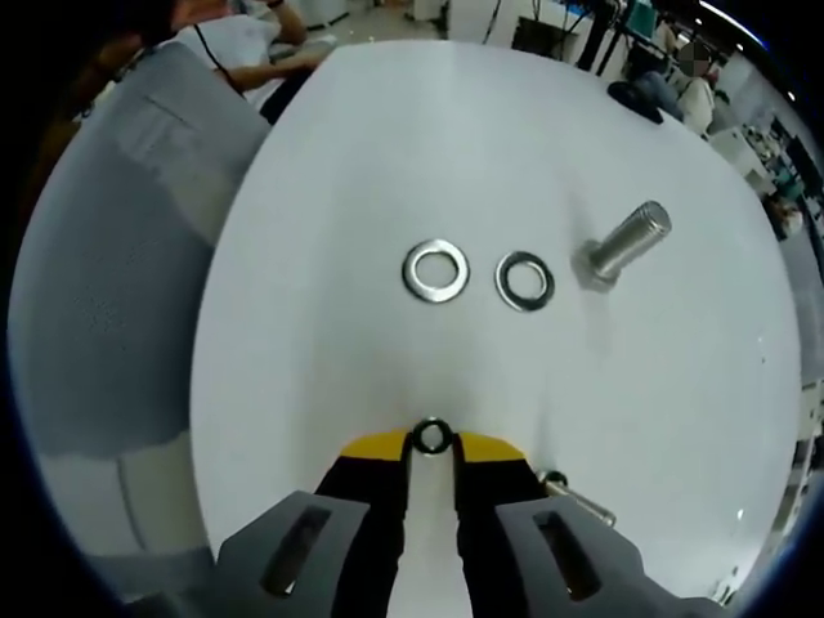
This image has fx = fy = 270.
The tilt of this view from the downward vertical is 17 deg.
